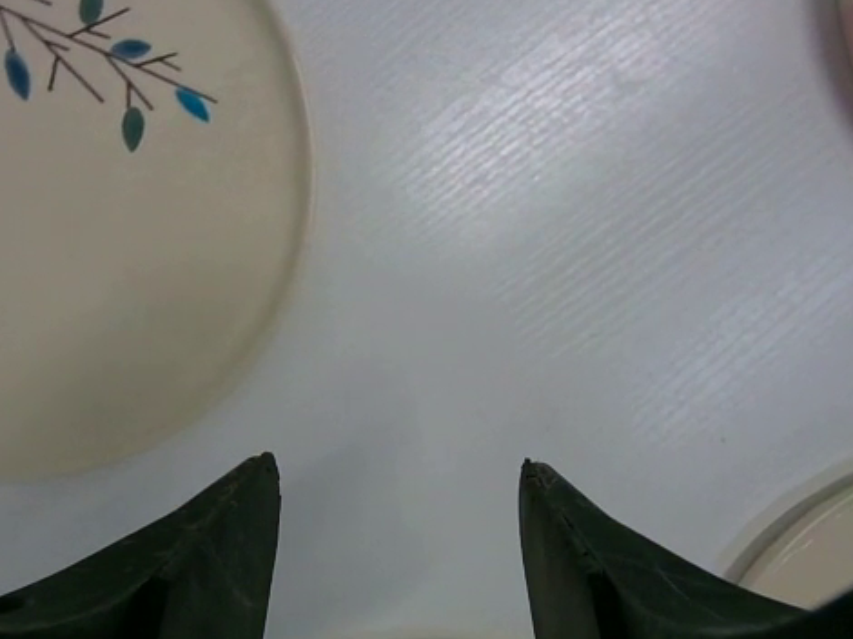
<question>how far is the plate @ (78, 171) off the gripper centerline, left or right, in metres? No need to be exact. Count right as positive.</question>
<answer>-0.11</answer>
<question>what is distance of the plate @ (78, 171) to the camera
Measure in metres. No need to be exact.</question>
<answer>0.23</answer>
